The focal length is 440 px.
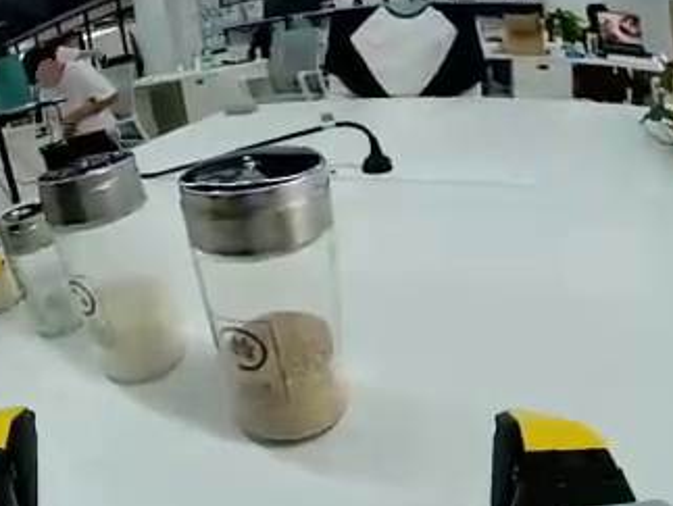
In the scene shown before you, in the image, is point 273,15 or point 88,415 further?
point 273,15

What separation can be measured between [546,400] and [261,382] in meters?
0.14

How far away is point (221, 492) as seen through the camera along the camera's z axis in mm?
161

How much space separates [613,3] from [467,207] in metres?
4.96

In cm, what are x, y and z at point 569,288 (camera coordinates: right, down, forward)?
(16.0, 2.6, 26.9)

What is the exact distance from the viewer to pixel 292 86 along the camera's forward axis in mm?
3250

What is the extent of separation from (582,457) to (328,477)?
0.12 metres

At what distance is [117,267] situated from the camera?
0.630ft

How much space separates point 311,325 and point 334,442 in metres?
0.06

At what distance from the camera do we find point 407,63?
1.15 metres

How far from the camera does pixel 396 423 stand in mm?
192

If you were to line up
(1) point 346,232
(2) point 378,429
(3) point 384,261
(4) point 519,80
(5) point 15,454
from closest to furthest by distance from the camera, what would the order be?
(5) point 15,454 < (2) point 378,429 < (3) point 384,261 < (1) point 346,232 < (4) point 519,80

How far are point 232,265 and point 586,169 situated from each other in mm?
488

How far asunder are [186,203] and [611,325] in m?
0.25

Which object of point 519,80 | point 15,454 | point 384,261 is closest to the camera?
point 15,454

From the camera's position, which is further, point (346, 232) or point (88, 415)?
point (346, 232)

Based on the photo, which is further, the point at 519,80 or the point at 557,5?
the point at 557,5

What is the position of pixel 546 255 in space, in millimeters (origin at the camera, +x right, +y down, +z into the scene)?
(162, 4, 311)

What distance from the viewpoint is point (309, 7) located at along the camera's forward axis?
11.160 feet

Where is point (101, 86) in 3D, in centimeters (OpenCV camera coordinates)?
(-126.0, -90.7, 202.2)

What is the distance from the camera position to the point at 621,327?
0.743ft

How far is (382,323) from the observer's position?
0.26m

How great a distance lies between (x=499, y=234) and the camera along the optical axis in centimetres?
35.0
